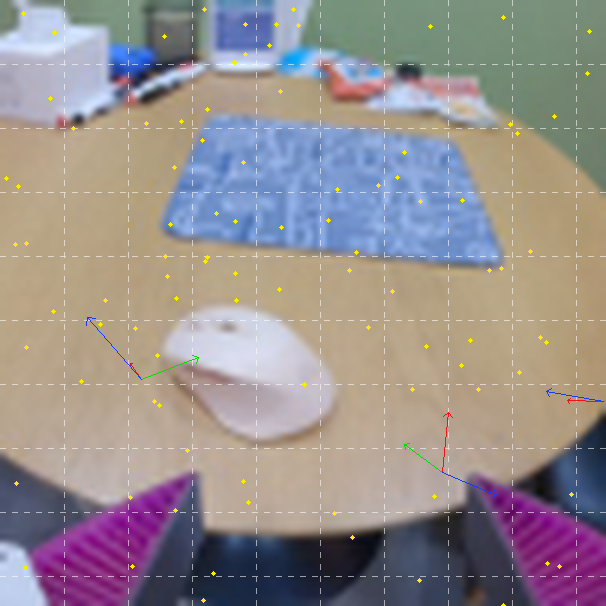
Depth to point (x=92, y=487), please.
0.283 m

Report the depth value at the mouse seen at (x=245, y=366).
0.311 m

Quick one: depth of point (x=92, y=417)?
0.320 m

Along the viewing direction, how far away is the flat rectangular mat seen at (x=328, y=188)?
0.537 m

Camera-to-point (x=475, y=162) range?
0.623 m

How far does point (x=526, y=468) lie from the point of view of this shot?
0.319 m

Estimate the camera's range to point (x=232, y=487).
0.296 m

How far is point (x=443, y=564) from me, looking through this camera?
0.989 m

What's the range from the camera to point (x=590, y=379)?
0.379 m

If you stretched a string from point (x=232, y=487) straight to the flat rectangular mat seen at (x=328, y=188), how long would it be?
0.329 m

